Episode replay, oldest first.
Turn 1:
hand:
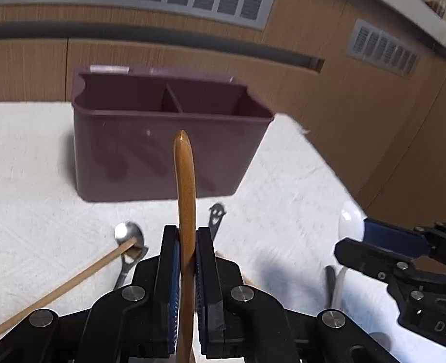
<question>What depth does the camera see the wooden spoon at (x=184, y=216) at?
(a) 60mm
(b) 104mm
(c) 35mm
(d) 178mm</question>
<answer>b</answer>
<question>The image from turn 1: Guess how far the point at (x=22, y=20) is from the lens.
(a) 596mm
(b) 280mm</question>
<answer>b</answer>
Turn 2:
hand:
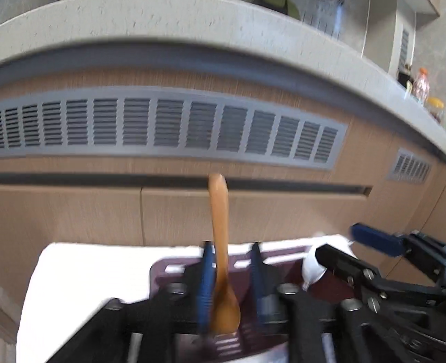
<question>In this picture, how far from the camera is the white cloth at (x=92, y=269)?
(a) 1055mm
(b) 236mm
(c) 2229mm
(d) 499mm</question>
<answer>b</answer>
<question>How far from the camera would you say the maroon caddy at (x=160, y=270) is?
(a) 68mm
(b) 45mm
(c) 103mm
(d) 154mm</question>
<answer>d</answer>
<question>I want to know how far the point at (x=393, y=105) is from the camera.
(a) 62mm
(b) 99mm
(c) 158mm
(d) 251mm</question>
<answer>d</answer>
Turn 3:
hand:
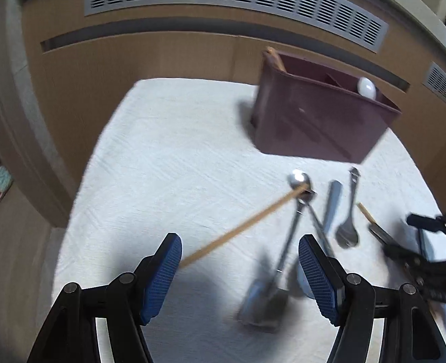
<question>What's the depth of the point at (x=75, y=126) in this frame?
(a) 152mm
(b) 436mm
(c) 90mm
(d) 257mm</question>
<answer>b</answer>
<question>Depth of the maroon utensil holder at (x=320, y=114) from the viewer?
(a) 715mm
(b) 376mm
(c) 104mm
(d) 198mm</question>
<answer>d</answer>
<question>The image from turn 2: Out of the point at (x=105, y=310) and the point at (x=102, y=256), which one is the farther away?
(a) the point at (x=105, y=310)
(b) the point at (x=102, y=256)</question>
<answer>b</answer>
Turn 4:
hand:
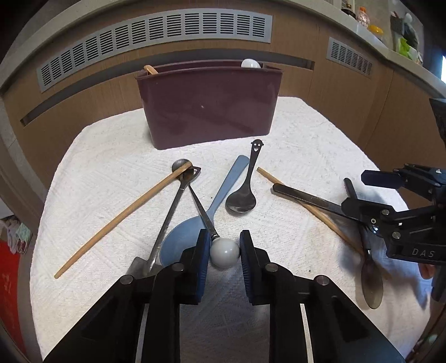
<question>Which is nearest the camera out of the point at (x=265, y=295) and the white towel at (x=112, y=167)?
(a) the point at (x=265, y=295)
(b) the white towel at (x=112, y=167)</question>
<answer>a</answer>
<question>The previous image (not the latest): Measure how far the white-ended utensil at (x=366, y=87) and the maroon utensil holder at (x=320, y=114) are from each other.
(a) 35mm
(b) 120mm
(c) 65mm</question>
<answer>b</answer>
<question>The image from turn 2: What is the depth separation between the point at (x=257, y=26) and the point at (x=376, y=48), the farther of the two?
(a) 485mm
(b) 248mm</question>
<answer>a</answer>
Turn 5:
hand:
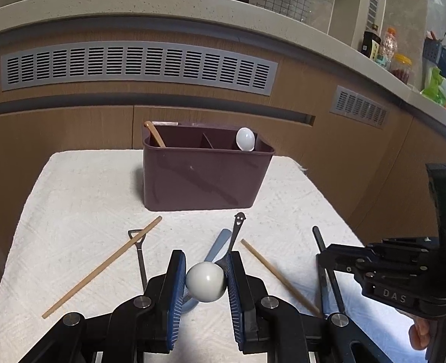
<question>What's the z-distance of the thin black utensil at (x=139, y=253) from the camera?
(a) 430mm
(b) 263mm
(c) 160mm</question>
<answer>b</answer>
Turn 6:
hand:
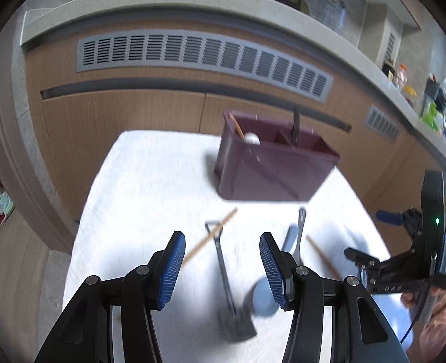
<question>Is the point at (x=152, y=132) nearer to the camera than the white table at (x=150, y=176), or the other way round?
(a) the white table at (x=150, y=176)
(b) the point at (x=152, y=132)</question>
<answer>a</answer>
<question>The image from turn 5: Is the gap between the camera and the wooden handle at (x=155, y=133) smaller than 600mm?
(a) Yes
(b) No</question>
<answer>a</answer>
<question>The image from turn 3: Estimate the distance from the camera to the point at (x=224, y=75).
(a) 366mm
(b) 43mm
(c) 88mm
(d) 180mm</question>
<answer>a</answer>
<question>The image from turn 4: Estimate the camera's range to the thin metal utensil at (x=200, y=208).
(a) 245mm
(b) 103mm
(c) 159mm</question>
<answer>c</answer>
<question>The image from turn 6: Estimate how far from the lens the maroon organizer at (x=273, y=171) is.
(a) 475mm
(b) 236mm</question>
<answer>b</answer>
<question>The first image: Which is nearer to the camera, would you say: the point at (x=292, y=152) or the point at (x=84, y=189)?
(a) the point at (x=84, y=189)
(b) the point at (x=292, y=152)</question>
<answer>a</answer>
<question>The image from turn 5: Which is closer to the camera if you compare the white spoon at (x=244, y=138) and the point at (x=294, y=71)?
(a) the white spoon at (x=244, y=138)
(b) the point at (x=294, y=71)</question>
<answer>a</answer>
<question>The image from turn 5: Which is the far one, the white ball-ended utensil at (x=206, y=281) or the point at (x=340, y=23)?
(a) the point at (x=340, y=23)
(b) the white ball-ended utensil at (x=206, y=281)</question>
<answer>a</answer>
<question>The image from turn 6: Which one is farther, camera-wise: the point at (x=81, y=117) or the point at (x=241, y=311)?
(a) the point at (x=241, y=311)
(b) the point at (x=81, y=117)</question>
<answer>b</answer>
